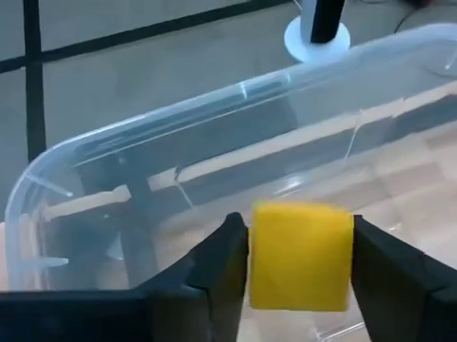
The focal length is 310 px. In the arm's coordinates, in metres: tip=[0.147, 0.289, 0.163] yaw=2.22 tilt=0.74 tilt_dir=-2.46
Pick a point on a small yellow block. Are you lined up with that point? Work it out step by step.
Small yellow block: at (302, 256)
Going straight down, the gripper lands at: (297, 227)
Error right in the image ≈ 0.000 m
Error up in the image ≈ -0.011 m
Image right, in the arm's axes = (cos(yaw), sin(yaw)) = (cos(2.22), sin(2.22)) = (-0.605, 0.797)
Image up, in the arm's axes = (-sin(yaw), cos(yaw)) = (-0.797, -0.605)
Move = error right × image right + error up × image up = 0.000 × (-0.605, 0.797) + (-0.011) × (-0.797, -0.605) = (0.009, 0.007) m
Target = tip + move = (0.147, 0.289) + (0.009, 0.007) = (0.156, 0.296) m
Distance to move = √(0.009² + 0.007²) = 0.011 m
Lined up (within 0.02 m)? 0.011 < 0.02, so yes
